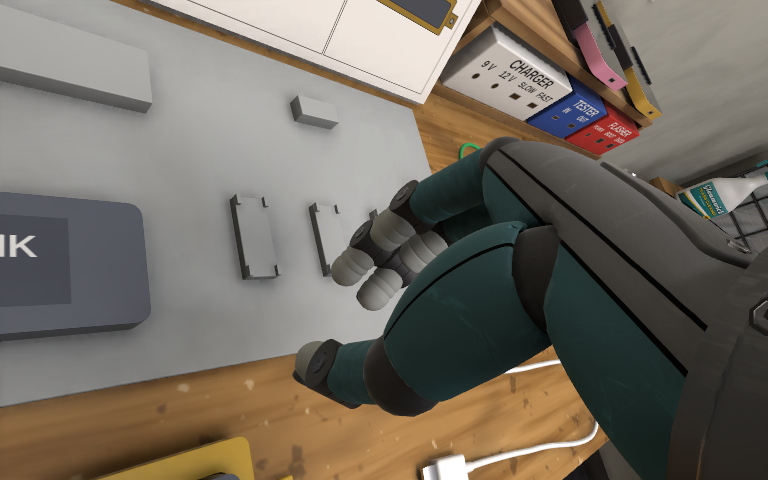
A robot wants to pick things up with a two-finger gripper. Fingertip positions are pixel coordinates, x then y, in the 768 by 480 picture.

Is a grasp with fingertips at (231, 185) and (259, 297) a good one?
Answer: Yes

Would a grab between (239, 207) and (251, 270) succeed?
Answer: No

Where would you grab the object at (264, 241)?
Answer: [[211, 238], [287, 239]]

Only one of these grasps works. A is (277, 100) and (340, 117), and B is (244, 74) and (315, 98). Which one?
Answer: A

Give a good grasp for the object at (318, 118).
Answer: [[306, 89], [318, 141]]

